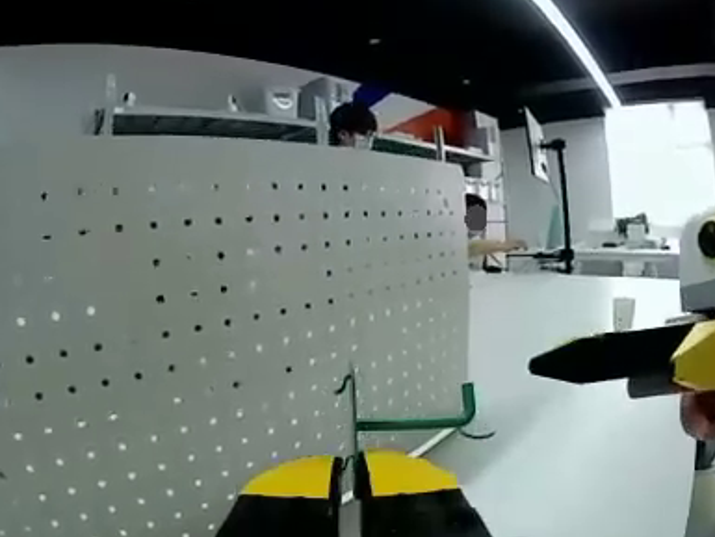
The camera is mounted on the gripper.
closer to camera (pixel <121, 177> vs pixel <604, 183>): pixel <121, 177>
distance camera to pixel <153, 88> (mm): 2309
further back: pixel <316, 272> or pixel <415, 493>: pixel <316, 272>
distant one of pixel <623, 15>, pixel <210, 498>: pixel <623, 15>
direct distance pixel <415, 493>–pixel <316, 272> (mm): 279
